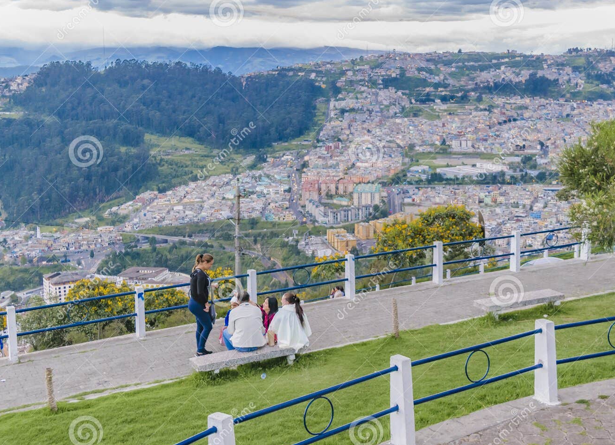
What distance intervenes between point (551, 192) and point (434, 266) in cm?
2386

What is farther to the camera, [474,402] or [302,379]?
[302,379]

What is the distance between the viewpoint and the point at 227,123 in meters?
57.5

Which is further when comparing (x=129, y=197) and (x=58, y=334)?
(x=129, y=197)

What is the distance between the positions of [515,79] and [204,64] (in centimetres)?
3158

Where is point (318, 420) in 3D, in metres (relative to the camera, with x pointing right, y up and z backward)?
(0.11, -1.88, -5.88)

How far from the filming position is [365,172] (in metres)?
50.1

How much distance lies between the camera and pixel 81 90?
55999 mm

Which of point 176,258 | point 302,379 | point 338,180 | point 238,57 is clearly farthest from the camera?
point 238,57

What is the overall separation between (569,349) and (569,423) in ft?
8.62

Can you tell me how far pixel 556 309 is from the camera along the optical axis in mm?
10390

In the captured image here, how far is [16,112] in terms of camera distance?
53.5 metres

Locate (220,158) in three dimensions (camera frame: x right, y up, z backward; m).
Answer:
(-4.26, 3.16, -30.45)

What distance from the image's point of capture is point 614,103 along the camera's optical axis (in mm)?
54937

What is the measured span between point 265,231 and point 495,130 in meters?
25.5

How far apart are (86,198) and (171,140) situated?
1416 centimetres

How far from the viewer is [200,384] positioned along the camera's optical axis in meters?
7.48

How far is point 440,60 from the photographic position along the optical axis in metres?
69.8

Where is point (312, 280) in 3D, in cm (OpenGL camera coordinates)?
(12, -141, -1505)

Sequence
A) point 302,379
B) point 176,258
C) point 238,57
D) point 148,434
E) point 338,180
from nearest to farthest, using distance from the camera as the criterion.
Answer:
point 148,434 < point 302,379 < point 176,258 < point 338,180 < point 238,57

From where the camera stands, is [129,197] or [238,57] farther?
[238,57]

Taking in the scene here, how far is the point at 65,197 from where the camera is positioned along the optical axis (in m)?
45.6

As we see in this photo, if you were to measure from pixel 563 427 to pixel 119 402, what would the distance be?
4573 millimetres
